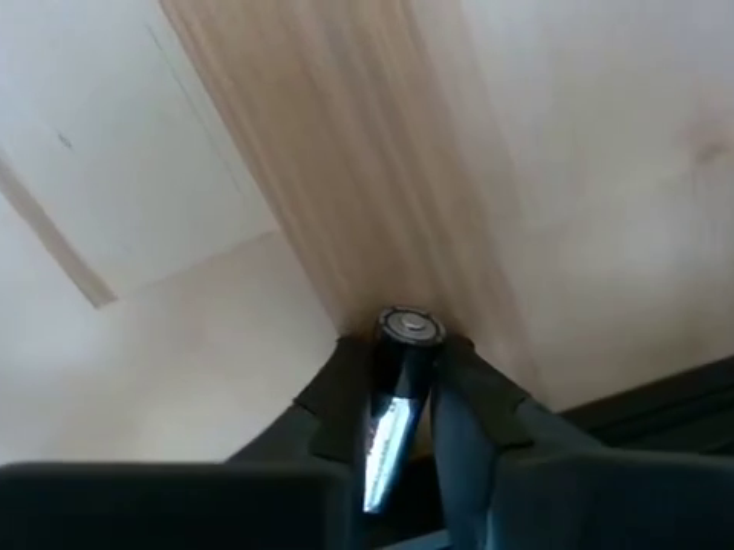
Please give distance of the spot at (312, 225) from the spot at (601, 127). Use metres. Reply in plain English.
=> Approximately 0.050 metres.
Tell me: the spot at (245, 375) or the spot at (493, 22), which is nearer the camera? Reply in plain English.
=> The spot at (493, 22), it seems.
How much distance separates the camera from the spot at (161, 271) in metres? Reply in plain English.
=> Around 0.089 metres.
